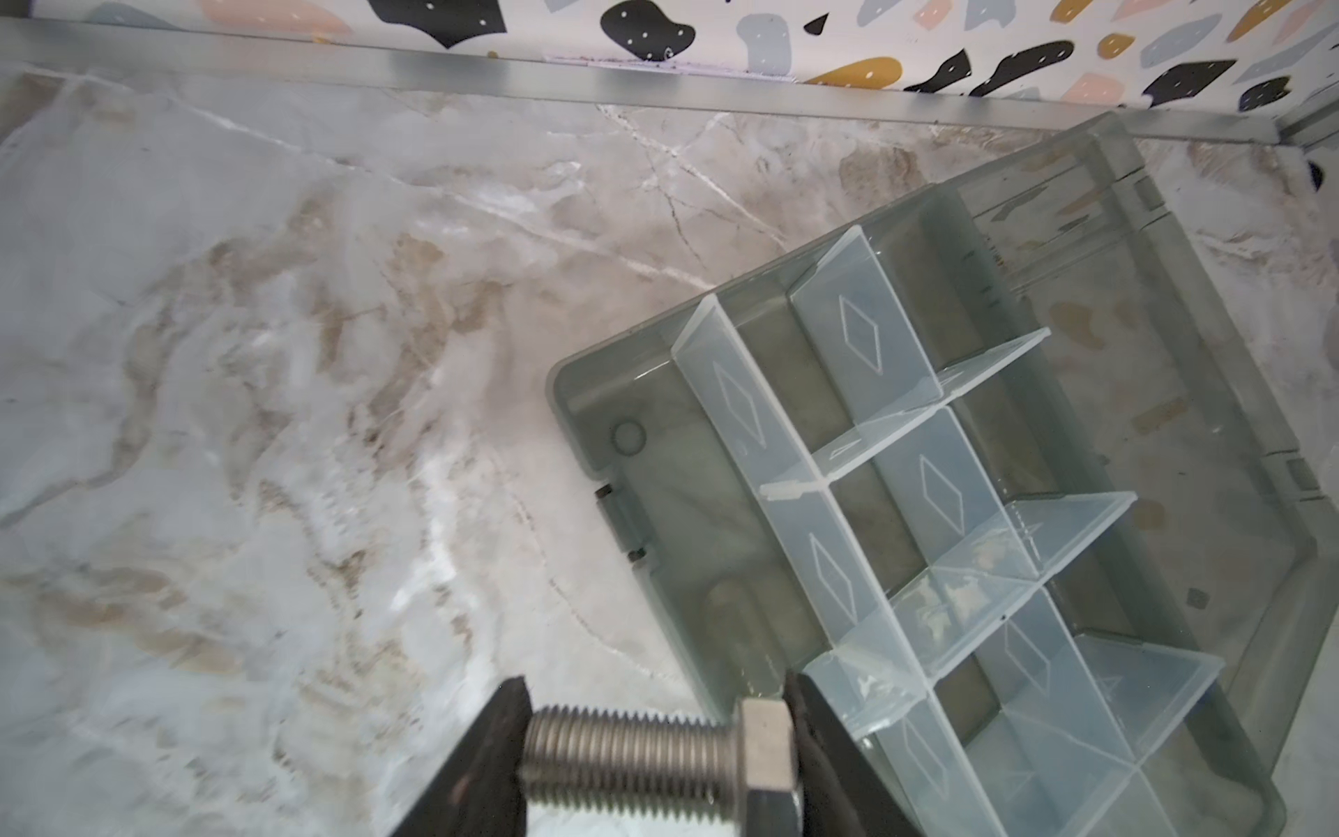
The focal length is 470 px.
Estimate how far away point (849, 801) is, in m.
0.064
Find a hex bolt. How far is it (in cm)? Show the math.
Pixel: (602, 759)
Endpoints: (521, 766), (796, 766)
Size in the image = 796 − 521 = 275 px
Actual size ≈ 4.7 cm
Distance = focal length × actual size ÷ size in the image = 470 × 4.7 ÷ 275 = 8.0 cm
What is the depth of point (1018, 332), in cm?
20.3
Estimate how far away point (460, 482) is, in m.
0.189
